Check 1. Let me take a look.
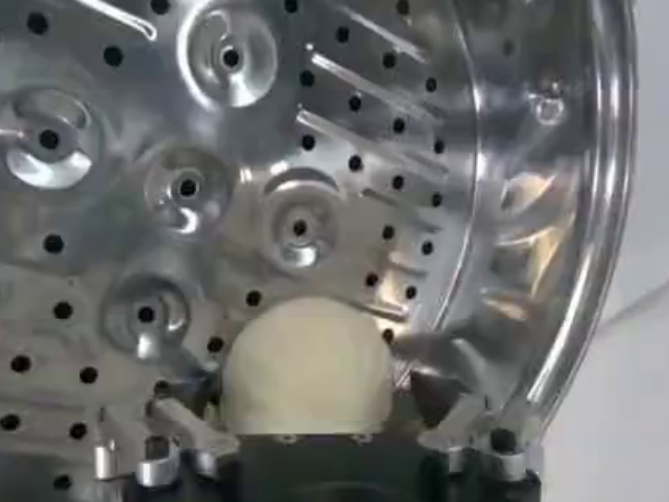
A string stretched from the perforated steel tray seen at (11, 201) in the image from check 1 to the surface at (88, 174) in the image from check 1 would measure 0.027 m.
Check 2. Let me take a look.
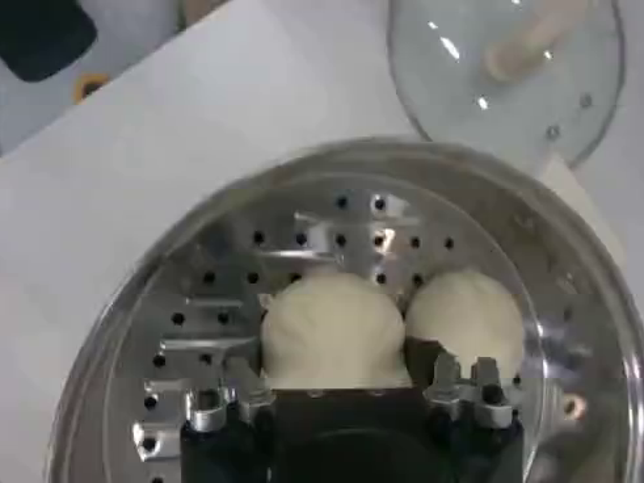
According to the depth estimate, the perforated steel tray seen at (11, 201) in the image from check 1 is 0.167 m from the camera.
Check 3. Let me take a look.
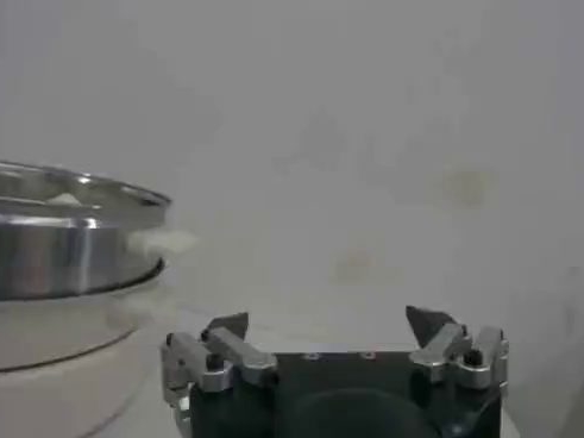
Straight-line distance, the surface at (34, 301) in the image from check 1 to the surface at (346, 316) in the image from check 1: 0.117 m.
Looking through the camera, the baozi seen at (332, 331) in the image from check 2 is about 0.186 m away.
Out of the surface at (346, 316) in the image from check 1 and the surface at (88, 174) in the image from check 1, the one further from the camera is the surface at (346, 316) in the image from check 1.
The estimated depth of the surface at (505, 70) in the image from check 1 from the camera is 0.231 m.
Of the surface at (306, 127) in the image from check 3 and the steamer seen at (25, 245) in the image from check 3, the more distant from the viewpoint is the surface at (306, 127) in the image from check 3.
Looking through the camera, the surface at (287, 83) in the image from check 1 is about 0.207 m away.
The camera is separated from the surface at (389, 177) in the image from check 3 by 0.640 m.
